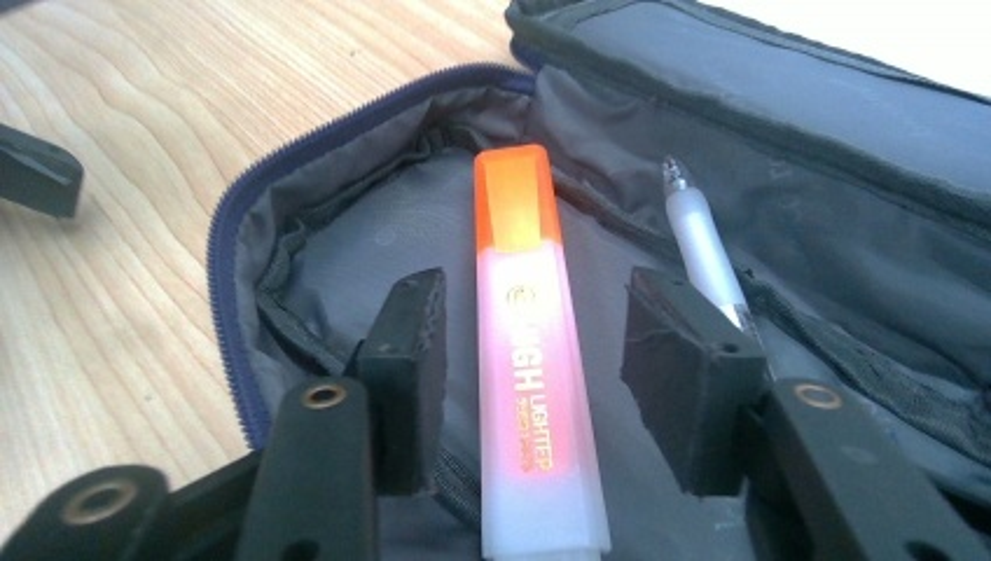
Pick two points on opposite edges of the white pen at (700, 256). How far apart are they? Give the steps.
True size: about 1.1 cm
Edges: (684, 263), (723, 247)
Size in pixels = sqrt((723 - 684)^2 + (263 - 247)^2) = 42 px
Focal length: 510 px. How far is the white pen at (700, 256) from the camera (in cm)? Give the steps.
Depth = focal length * true size / size in pixels = 510 * 1.1 / 42 = 13.4 cm
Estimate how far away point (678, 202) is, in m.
0.147
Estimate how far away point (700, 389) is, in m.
0.073
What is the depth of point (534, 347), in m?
0.121
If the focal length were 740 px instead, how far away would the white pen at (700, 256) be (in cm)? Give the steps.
Depth = focal length * true size / size in pixels = 740 * 1.1 / 42 = 19.4 cm
